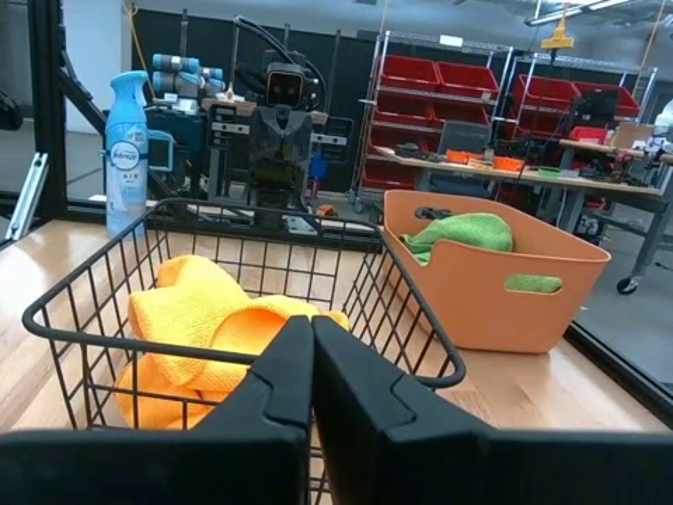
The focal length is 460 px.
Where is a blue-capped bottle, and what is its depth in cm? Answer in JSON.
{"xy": [125, 124], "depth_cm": 62.4}
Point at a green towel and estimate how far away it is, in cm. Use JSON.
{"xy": [481, 230], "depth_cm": 59.2}
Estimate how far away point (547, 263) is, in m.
0.427
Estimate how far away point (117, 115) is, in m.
0.624
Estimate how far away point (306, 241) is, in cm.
71.5
